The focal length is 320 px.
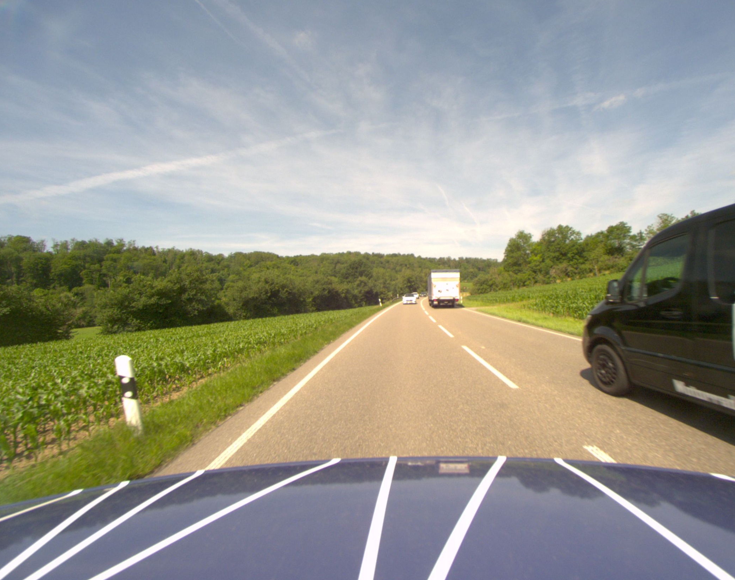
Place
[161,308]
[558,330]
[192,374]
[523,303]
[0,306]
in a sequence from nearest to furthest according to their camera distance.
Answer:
[192,374] < [558,330] < [523,303] < [0,306] < [161,308]

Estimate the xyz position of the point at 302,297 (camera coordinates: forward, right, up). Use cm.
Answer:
(7575, -1452, -181)

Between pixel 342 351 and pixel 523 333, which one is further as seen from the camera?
pixel 523 333

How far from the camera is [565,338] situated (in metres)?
10.1

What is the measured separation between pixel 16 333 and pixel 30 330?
1053 mm

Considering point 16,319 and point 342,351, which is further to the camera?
point 16,319

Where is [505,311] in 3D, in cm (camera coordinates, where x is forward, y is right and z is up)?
(2129, 961, -149)

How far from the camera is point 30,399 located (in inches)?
299

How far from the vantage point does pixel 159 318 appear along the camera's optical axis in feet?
167

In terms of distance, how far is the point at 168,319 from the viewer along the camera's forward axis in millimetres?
51030

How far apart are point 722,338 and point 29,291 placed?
55954 mm

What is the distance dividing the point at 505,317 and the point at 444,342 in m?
8.92

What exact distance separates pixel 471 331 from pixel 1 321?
4965 centimetres

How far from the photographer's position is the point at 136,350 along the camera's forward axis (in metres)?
18.4

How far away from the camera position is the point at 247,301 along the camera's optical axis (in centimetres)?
6442

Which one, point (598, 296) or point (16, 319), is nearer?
point (598, 296)

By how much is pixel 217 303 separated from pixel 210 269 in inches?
308

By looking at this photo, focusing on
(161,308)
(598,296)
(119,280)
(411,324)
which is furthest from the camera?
(161,308)

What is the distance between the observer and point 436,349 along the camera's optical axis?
30.2ft

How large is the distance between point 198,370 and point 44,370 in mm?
9451

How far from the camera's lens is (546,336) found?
418 inches

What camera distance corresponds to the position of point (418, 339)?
1137cm

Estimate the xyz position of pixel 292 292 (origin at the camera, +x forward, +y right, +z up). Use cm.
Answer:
(7367, -1619, -49)
